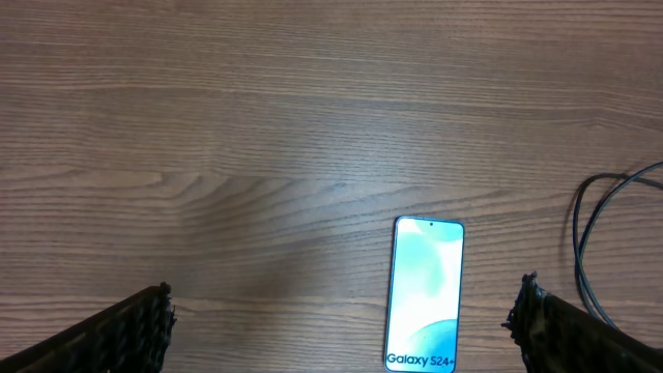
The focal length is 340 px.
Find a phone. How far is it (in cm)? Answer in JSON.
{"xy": [429, 238], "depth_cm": 35.1}
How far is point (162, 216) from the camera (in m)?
0.334
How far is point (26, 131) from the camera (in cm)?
32.7
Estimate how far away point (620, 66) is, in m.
0.402
